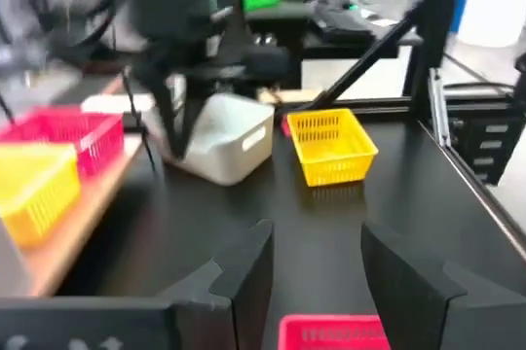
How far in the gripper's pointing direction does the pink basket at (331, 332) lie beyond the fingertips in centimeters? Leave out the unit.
10.5
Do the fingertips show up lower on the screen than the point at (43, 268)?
Nope.
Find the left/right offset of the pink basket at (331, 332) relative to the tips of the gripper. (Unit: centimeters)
right: 2.4
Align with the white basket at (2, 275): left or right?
left
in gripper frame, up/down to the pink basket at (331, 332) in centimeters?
down: 15.4
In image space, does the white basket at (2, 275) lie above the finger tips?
Nope.
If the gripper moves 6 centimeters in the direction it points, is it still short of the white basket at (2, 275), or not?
Yep.
